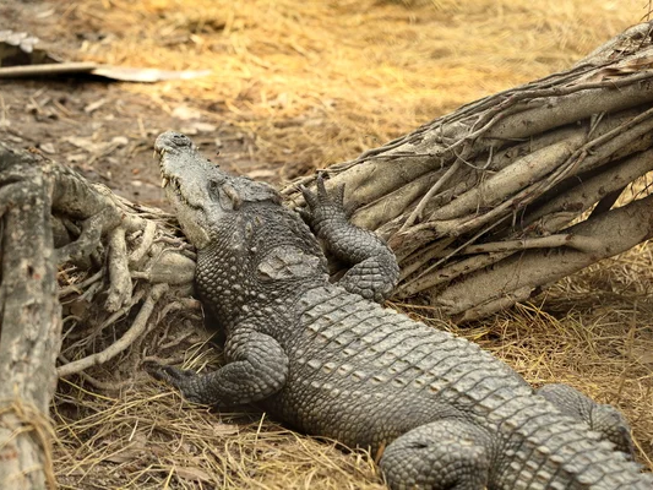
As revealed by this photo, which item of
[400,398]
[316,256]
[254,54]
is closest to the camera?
[400,398]

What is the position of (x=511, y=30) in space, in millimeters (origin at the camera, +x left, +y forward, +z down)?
(-1889, 8686, -2196)

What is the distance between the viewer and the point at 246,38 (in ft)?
26.5

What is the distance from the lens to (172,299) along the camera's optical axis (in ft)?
12.4

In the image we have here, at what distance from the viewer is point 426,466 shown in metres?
2.94

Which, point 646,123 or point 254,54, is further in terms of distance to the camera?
point 254,54

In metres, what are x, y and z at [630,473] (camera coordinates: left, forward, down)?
(-1.01, 2.82, 0.76)

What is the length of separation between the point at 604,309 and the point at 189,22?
5.37 m

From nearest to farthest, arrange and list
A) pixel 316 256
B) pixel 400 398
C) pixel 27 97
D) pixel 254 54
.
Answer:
pixel 400 398 < pixel 316 256 < pixel 27 97 < pixel 254 54

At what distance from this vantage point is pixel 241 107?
22.6 feet

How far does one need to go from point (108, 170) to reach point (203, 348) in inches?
96.3

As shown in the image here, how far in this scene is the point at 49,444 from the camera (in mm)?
2597

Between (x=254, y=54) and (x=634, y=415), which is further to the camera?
(x=254, y=54)

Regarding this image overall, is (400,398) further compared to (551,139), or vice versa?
(551,139)

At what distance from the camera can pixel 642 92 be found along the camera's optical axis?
3970mm

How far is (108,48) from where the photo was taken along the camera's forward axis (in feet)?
25.2

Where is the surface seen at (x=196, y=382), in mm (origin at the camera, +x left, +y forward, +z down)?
(542, 3577, 576)

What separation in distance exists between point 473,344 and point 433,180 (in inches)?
41.9

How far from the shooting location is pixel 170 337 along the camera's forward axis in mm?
3790

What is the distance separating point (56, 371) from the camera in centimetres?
305

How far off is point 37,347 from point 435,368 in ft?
4.78

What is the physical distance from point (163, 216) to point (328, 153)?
201cm

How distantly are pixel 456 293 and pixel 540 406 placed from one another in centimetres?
128
